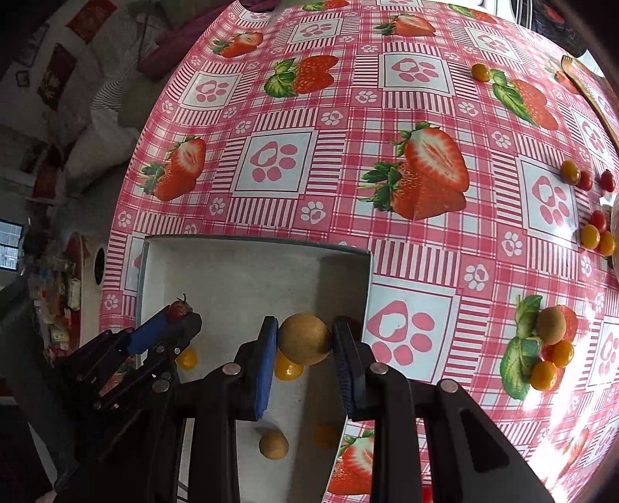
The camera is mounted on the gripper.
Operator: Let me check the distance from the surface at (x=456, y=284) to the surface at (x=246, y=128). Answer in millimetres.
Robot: Roughly 240 mm.
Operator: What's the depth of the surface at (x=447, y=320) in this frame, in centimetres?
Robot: Close to 13.6 cm.
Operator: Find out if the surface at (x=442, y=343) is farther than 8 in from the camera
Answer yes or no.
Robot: No
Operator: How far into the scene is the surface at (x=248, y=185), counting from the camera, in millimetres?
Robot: Maybe 204 mm.
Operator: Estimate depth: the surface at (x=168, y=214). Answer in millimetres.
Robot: Depth: 233 mm.
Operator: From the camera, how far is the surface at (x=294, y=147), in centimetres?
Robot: 19.3 cm or so.
